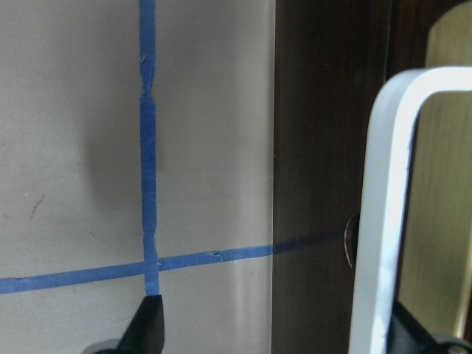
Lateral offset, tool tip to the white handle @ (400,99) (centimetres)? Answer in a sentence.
The side-to-side move that centers the gripper on the white handle @ (400,99) is 4.6 centimetres right.
